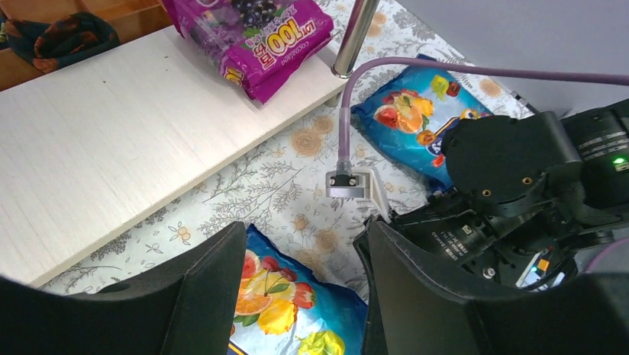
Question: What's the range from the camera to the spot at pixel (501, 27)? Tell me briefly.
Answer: I'd say 23.7 inches.

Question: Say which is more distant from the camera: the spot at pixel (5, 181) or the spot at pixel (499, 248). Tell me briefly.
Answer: That would be the spot at pixel (499, 248).

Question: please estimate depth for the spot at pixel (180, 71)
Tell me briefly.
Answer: Roughly 15.3 inches from the viewpoint.

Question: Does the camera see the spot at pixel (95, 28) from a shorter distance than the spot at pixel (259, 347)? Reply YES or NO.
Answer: NO

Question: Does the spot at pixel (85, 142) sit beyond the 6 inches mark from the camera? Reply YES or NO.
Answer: YES

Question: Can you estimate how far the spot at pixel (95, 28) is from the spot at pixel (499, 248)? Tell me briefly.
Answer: Roughly 22.5 inches.

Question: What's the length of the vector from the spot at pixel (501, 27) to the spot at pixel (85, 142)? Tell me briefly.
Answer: approx 26.9 inches

